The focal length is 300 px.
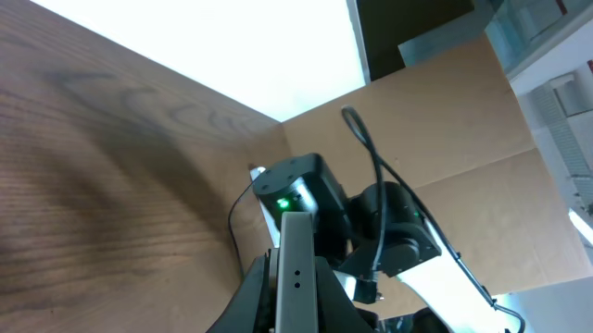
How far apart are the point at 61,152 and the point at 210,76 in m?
0.404

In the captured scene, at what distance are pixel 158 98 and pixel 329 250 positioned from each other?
408mm

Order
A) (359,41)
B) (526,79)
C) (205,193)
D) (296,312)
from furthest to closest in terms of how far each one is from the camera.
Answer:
(526,79), (359,41), (205,193), (296,312)

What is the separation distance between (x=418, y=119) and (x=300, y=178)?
0.870 metres

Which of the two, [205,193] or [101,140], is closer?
[101,140]

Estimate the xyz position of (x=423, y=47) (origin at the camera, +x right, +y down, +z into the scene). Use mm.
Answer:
(448, -426, 1072)

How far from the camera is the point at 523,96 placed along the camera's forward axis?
3002 millimetres

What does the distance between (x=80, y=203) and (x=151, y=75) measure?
0.943 ft

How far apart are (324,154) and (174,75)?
0.651 m

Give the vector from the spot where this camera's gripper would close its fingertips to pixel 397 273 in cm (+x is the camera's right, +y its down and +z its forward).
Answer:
(9.1, 6.5, 18.1)

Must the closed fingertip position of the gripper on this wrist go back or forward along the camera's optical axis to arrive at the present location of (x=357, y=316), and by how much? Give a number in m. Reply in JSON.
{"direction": "back", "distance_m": 0.035}

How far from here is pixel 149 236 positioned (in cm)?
39.7

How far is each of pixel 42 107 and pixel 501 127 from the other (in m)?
1.104

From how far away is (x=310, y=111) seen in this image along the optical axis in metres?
1.153

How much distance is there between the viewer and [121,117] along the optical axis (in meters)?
0.427

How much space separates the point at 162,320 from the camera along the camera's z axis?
370mm

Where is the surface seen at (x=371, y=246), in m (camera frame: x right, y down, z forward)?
(0.063, 0.070, 0.262)

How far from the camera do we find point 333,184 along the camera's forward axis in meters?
0.282

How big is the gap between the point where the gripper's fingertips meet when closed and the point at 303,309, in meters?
0.028

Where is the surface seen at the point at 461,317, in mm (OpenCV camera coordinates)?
(179, 167, 328)

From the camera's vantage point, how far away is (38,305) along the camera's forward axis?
25.8cm

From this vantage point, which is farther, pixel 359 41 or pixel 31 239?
pixel 359 41

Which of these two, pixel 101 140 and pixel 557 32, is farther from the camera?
pixel 557 32

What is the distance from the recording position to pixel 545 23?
8.400ft

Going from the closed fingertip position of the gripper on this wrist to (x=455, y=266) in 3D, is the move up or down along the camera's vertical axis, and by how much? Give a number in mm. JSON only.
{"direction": "down", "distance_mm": 68}

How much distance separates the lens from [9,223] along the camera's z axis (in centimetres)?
26.1

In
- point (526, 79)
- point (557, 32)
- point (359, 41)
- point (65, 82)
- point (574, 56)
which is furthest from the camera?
point (526, 79)
